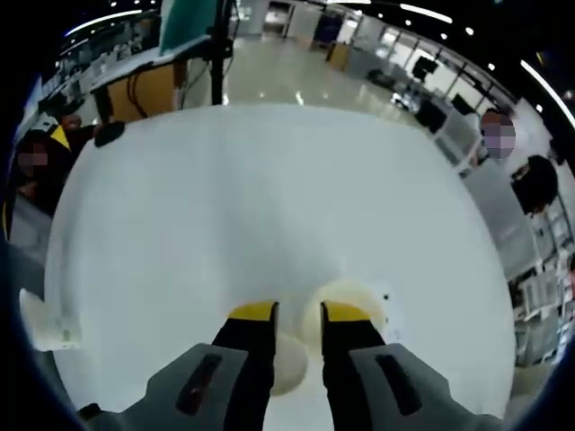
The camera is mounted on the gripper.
Operator: Depth reading at the point at [395, 185], in cm? Number only.
Robot: 35.8
Operator: Estimate, in the real 3D scene, the distance from the point at [170, 269] to the point at [145, 221]. In cm, please. Number only.
Robot: 8.4
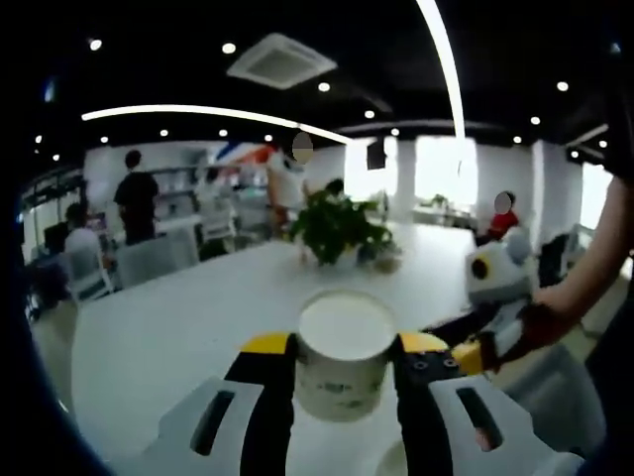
Operator: Depth reading at the point at [170, 297], in cm? Number only.
Robot: 56.5
Operator: Estimate, in the real 3D scene, the distance from the point at [458, 115] to the point at [312, 166]. In cm, please. Number only.
Robot: 451.5
